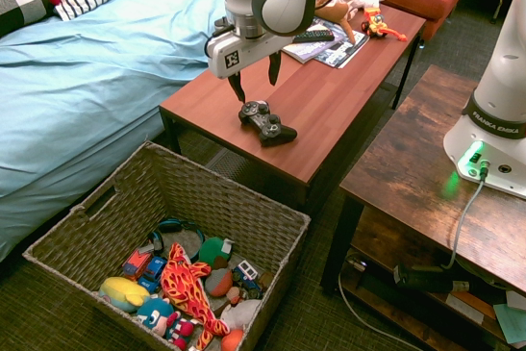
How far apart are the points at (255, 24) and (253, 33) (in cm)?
1.8
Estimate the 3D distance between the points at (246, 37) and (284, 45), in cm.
12.2
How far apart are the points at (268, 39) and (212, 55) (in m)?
0.125
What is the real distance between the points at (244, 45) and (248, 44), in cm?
0.9
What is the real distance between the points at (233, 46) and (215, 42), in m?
0.033
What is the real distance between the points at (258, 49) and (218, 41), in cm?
9.1
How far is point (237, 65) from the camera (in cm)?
74.9
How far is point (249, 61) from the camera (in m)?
0.766
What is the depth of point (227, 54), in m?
0.716
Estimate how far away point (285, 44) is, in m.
0.813
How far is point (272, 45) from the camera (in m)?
0.788
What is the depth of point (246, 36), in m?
0.708
